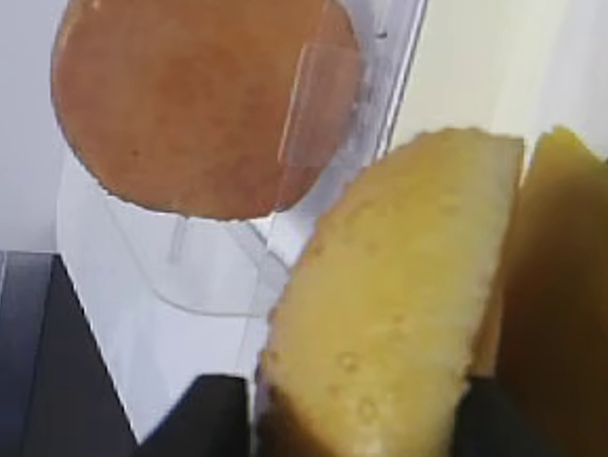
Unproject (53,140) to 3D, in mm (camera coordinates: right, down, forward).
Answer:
(-185, -66, 772)

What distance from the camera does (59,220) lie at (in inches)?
30.75

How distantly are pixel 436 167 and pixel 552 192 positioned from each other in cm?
5.3

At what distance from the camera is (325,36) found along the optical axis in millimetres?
326

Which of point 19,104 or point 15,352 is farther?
point 15,352

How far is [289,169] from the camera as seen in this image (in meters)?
0.34

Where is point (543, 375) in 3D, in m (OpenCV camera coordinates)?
(0.040, 0.024, 0.168)

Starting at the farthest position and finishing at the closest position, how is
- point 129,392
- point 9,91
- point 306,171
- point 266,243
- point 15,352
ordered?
1. point 15,352
2. point 9,91
3. point 129,392
4. point 266,243
5. point 306,171

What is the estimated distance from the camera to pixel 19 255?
811 mm

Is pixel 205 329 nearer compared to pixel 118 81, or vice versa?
pixel 118 81

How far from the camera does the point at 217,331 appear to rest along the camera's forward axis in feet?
1.51

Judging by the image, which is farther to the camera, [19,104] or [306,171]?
[19,104]

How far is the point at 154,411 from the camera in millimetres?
537

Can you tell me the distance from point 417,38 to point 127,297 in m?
0.37

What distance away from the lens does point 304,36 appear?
1.061ft

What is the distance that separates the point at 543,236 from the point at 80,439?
55.8 centimetres

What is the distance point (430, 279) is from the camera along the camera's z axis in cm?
11.3

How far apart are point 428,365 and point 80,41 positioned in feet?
0.74

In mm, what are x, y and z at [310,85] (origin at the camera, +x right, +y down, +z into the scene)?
(2, -45, 326)

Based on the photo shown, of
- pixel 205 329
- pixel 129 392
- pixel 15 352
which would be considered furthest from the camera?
pixel 15 352

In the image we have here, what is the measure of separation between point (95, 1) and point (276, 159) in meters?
0.07

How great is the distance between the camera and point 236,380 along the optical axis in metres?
0.12

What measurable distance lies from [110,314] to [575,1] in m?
0.44
